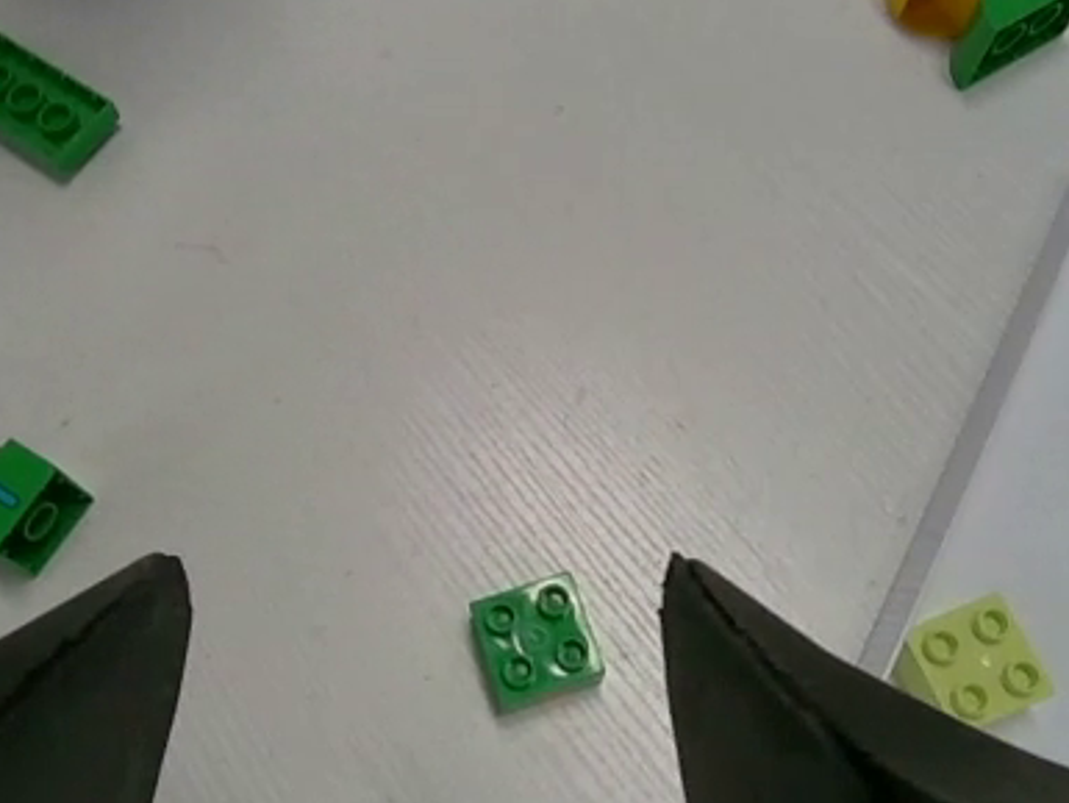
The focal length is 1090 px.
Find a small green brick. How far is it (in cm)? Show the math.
Pixel: (534, 640)
Endpoints: (517, 587), (552, 696)
Apparent size = sqrt((552 - 517)^2 + (696 - 587)^2) = 114 px
Real size: about 3.2 cm
Depth = focal length * real size / apparent size = 1090 * 3.2 / 114 = 30.6 cm
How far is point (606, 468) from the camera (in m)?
0.349
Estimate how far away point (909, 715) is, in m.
0.093
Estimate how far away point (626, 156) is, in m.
0.388
